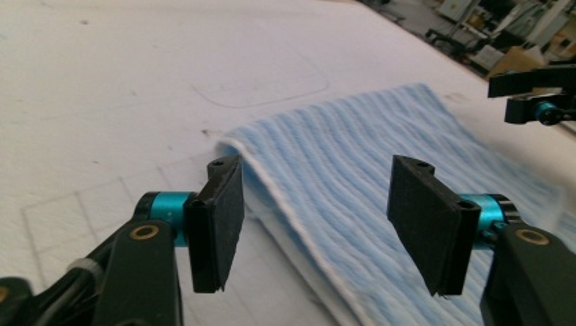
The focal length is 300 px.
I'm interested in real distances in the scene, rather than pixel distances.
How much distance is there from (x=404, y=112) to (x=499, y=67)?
3.028 meters

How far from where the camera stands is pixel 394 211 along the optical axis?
98mm

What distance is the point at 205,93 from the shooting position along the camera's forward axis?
0.227 meters

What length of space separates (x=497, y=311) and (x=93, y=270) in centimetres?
8.9

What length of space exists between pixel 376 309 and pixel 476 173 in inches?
7.31

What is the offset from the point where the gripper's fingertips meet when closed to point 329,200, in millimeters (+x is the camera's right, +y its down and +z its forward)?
(17, 16, 75)

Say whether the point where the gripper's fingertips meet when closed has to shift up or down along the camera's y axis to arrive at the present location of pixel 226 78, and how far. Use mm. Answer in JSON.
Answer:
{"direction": "up", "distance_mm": 80}

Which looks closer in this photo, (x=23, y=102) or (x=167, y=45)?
(x=23, y=102)

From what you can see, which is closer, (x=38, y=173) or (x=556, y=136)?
(x=38, y=173)

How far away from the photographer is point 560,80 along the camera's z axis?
258 mm

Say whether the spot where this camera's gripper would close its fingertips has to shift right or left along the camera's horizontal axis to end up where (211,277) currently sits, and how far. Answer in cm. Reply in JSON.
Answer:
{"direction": "left", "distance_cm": 2.9}

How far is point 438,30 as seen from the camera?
350.6 cm

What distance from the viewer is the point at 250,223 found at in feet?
0.519

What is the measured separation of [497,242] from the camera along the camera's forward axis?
0.219ft

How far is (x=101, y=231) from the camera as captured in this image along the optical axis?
0.430 ft

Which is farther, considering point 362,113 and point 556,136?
point 556,136

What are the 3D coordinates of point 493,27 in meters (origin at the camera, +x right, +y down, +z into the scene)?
(2.353, -1.550, 3.347)

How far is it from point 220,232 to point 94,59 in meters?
0.208

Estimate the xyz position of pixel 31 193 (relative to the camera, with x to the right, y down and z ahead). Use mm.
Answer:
(-117, 14, 133)

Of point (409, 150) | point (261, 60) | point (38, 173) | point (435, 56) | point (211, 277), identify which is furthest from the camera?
point (435, 56)

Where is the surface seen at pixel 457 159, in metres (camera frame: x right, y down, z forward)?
(0.157, -0.003, 0.272)

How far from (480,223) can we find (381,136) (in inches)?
7.35

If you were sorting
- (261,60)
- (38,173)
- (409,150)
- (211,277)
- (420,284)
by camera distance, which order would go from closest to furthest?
(211,277), (38,173), (420,284), (409,150), (261,60)

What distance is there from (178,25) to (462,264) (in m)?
0.312

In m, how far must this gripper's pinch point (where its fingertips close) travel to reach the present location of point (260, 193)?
0.066

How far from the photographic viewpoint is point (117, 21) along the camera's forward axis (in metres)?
0.260

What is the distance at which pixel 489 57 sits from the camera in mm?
2964
